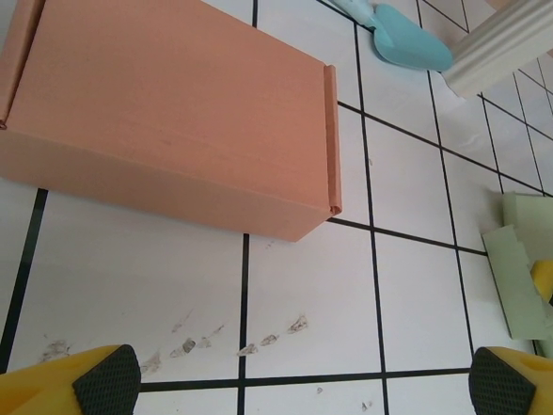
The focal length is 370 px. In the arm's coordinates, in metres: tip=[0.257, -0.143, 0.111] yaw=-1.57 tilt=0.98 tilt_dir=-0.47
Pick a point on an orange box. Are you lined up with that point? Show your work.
Orange box: pixel (151, 105)
Going straight down, the gripper lands at: (178, 367)
Error right in the picture ≈ -0.038 m
Error up in the picture ≈ 0.104 m
Picture right, in the arm's axes = (cos(yaw), sin(yaw)) = (cos(-1.57), sin(-1.57)) = (0.001, -1.000)
Picture up, in the arm's axes = (-sin(yaw), cos(yaw)) = (1.000, 0.001)
Move = error right * picture right + error up * picture up = -0.038 * (0.001, -1.000) + 0.104 * (1.000, 0.001) = (0.104, 0.038) m
Goal = tip + move = (0.257, -0.143) + (0.104, 0.038) = (0.361, -0.105) m
Length of the move = sqrt(0.104^2 + 0.038^2) = 0.111 m
Lined up (within 0.02 m)? 0.111 >= 0.02, so no
